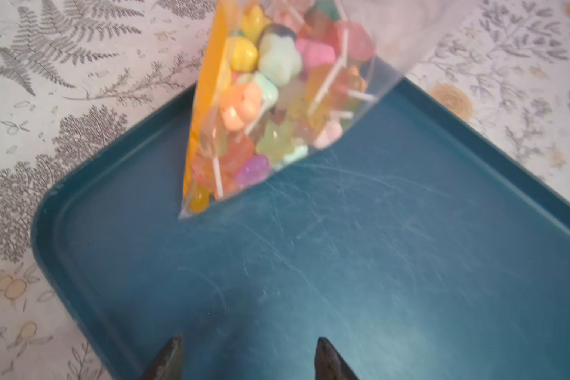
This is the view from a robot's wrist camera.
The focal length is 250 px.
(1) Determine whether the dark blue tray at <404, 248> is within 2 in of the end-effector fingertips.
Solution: No
